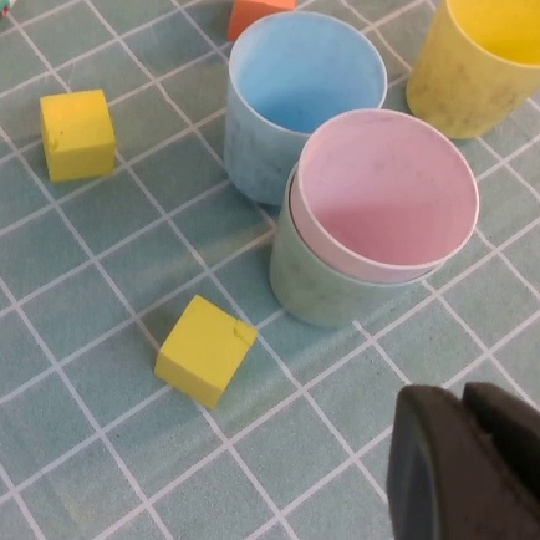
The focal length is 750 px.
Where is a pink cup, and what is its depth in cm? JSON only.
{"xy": [386, 198], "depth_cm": 36.9}
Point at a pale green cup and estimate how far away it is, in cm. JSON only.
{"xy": [327, 293], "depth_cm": 34.2}
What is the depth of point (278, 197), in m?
0.41
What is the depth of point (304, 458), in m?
0.37
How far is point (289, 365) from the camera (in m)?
0.39
